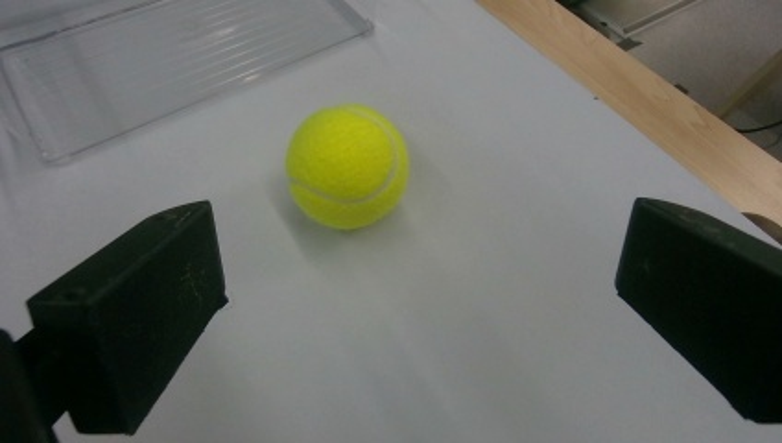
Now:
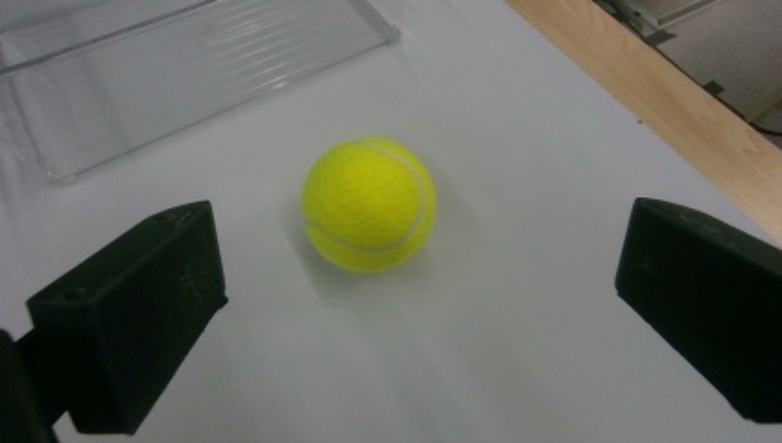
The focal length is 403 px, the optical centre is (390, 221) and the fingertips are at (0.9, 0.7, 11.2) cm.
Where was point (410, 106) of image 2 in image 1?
[385, 89]
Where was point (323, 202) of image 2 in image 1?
[305, 157]
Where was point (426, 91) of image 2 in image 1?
[400, 76]
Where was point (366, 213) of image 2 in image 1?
[344, 165]
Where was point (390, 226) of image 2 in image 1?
[366, 177]
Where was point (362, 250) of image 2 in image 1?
[342, 201]
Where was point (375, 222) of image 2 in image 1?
[352, 173]
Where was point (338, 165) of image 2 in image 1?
[318, 125]
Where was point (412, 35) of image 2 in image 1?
[385, 28]
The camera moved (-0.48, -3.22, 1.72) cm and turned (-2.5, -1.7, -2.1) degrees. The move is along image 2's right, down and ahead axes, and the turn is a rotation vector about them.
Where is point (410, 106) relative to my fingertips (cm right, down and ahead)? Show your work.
In image 1: (385, 89)
Lens distortion: small
Corrected for the turn = (385, 89) rotated by (2.5, 1.7, 2.1) degrees = (402, 69)
Parallax in y = 69 − 106 = -37 px
Pixels from centre = 69 − 221 = -152 px
Depth = (focal length × move down − pixels from centre × move ahead) ÷ parallax = (403 × (-3.22) − (-152) × 1.72) ÷ (-37) = (-1297.66 − (-261.44)) ÷ (-37) = -1036.22 ÷ (-37) = 28.0 cm
Right of the camera = (x − centre x) × depth ÷ focal length = (410 − 390) × 28.0 ÷ 403 = 1.4 cm
Down from the camera = (y − centre y) × depth ÷ focal length = (106 − 221) × 28.0 ÷ 403 = -8.0 cm
Offset = (right, down, depth) − fingertips = (1.4, -8.0, 28.0) − (0.9, 0.7, 11.2) = (0.5, -8.7, 16.8) cm
Between the fingers? no
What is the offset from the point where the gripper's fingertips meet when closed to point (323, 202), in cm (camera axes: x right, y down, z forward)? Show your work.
In image 1: (305, 157)
Lens distortion: small
Corrected for the turn = (305, 157) rotated by (2.5, 1.7, 2.1) degrees = (320, 136)
Parallax in y = 136 − 202 = -66 px
Pixels from centre = 136 − 221 = -85 px
Depth = (focal length × move down − pixels from centre × move ahead) ÷ parallax = (403 × (-3.22) − (-85) × 1.72) ÷ (-66) = (-1297.66 − (-146.2)) ÷ (-66) = -1151.46 ÷ (-66) = 17.4 cm
Right of the camera = (x − centre x) × depth ÷ focal length = (323 − 390) × 17.4 ÷ 403 = -2.9 cm
Down from the camera = (y − centre y) × depth ÷ focal length = (202 − 221) × 17.4 ÷ 403 = -0.8 cm
Offset = (right, down, depth) − fingertips = (-2.9, -0.8, 17.4) − (0.9, 0.7, 11.2) = (-3.8, -1.5, 6.2) cm
Between the fingers? no
